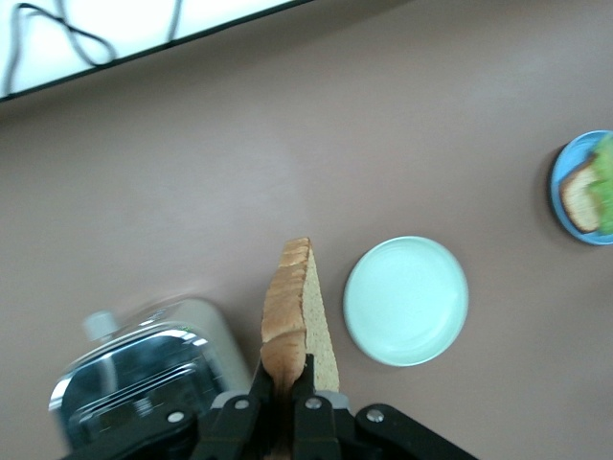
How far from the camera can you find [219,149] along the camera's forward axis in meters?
0.543

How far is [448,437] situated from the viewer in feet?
1.985

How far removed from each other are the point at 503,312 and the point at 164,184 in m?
0.582

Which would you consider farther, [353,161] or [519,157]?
[519,157]

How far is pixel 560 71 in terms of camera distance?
0.653 metres

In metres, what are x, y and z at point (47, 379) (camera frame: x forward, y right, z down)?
(0.497, -0.354, 0.196)

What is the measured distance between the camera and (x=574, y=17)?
0.659 m

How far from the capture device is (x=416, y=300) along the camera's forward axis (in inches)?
23.30

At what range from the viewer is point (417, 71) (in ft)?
1.976

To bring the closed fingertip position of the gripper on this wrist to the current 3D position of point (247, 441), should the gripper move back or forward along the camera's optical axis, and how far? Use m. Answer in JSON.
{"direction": "back", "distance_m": 0.067}

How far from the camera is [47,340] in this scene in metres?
0.497

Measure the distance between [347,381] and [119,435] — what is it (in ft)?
1.690

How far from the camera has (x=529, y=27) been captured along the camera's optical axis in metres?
0.642

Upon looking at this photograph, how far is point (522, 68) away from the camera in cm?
63.9

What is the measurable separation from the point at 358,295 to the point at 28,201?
48.1cm

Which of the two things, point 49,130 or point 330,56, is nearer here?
point 49,130

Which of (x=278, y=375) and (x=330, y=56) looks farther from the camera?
(x=330, y=56)

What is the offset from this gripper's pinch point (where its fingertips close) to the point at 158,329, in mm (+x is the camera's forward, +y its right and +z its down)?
(192, -135, 29)

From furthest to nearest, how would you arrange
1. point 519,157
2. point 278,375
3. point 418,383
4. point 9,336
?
point 519,157 → point 418,383 → point 9,336 → point 278,375

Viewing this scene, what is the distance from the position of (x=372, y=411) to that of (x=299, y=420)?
0.072ft

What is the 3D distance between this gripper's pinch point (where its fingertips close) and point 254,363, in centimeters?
41.0

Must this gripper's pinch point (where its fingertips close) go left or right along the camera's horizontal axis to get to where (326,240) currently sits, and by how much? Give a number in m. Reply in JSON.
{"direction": "right", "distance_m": 0.036}

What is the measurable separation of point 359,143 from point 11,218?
1.644 ft

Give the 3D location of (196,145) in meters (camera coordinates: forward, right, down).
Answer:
(0.537, -0.163, -0.129)

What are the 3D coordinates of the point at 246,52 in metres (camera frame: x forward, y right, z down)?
(0.551, -0.094, -0.272)

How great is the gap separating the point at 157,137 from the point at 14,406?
1.336 feet

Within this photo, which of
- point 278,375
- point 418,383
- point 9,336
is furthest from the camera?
point 418,383
